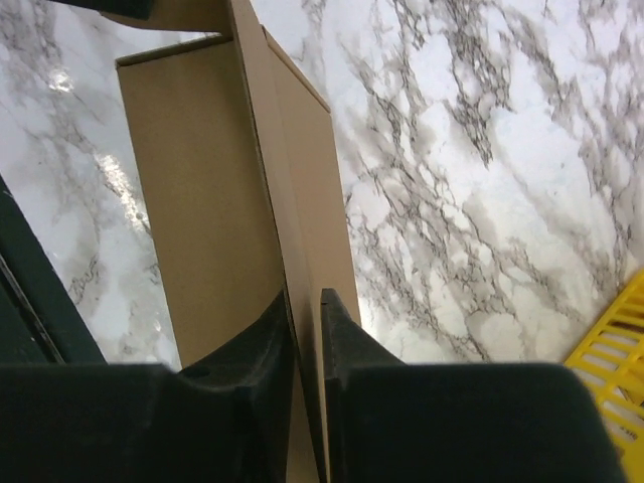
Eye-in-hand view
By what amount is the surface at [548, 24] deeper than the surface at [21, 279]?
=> 53 mm
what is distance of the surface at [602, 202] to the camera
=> 394 mm
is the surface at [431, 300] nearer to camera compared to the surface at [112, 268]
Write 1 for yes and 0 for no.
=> 0
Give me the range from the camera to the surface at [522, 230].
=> 381 mm
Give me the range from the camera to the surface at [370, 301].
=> 361 mm
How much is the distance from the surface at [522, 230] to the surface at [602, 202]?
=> 93 mm
